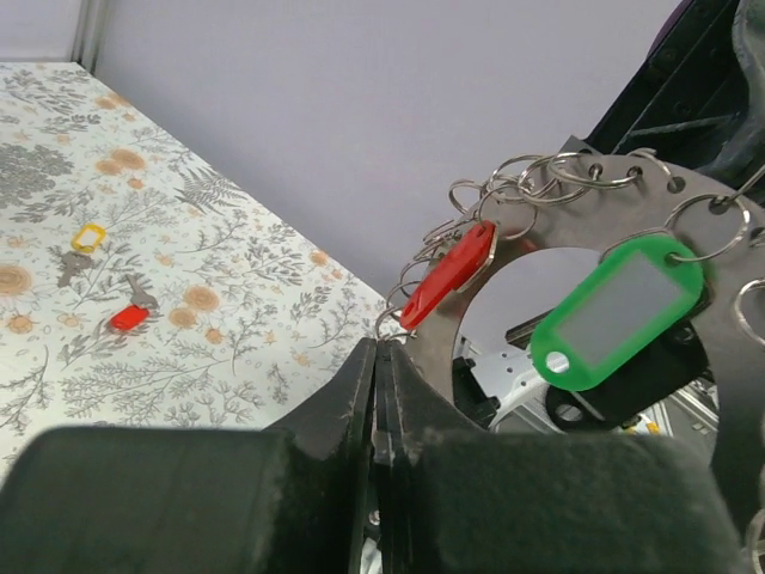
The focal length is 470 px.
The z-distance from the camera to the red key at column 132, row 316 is 47.1 cm.
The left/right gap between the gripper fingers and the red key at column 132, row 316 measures 25.4 cm to the left.
